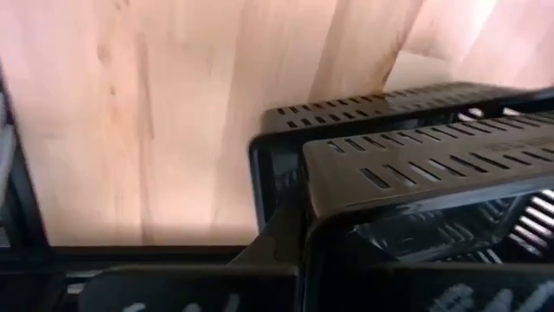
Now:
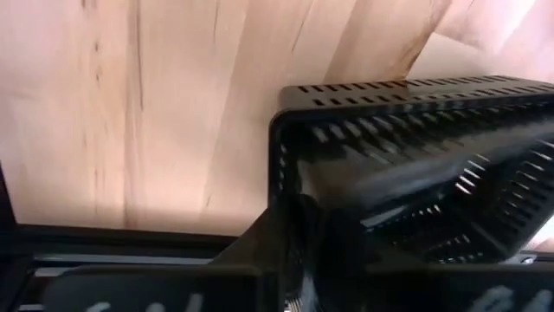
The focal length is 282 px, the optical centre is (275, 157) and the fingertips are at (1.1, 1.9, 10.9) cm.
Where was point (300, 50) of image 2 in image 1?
[284, 78]
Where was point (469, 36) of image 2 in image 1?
[434, 50]
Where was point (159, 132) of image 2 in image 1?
[168, 157]
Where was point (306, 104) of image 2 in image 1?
[281, 126]
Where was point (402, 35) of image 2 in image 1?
[372, 56]
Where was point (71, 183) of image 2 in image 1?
[96, 208]
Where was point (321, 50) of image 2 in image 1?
[303, 75]
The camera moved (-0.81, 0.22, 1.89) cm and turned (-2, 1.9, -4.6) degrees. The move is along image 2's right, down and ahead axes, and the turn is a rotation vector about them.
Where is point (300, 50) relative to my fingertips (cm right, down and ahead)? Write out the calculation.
Same point in image 1: (284, 78)
Lens distortion: small
With the camera's turn undone = (284, 78) rotated by (2, -1.9, 4.6) degrees = (281, 68)
Parallax in x = 281 − 300 = -19 px
Pixels from centre = 281 − 275 = 6 px
Depth = (focal length × move right − pixels from centre × move ahead) / parallax = (282 × (-0.81) − 6 × 1.89) / (-19) = (-228.42 − 11.34) / (-19) = -239.76 / (-19) = 12.6 cm
Right of the camera = (x − centre x) × depth / focal length = (300 − 275) × 12.6 / 282 = 1.1 cm
Down from the camera = (y − centre y) × depth / focal length = (50 − 157) × 12.6 / 282 = -4.8 cm
From the fingertips = (right, down, depth) − fingertips = (1.1, -4.8, 12.6) − (1.1, 1.9, 10.9) = (0.0, -6.7, 1.7) cm
Between the fingers? no
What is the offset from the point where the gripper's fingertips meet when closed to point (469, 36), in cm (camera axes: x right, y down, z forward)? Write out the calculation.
Same point in image 1: (434, 50)
Lens distortion: small
With the camera's turn undone = (434, 50) rotated by (2, -1.9, 4.6) degrees = (432, 53)
Parallax in x = 432 − 469 = -37 px
Pixels from centre = 432 − 275 = 157 px
Depth = (focal length × move right − pixels from centre × move ahead) / parallax = (282 × (-0.81) − 157 × 1.89) / (-37) = (-228.42 − 296.73) / (-37) = -525.15 / (-37) = 14.2 cm
Right of the camera = (x − centre x) × depth / focal length = (469 − 275) × 14.2 / 282 = 9.8 cm
Down from the camera = (y − centre y) × depth / focal length = (36 − 157) × 14.2 / 282 = -6.1 cm
From the fingertips = (right, down, depth) − fingertips = (9.8, -6.1, 14.2) − (1.1, 1.9, 10.9) = (8.7, -8.0, 3.3) cm
Between the fingers? no
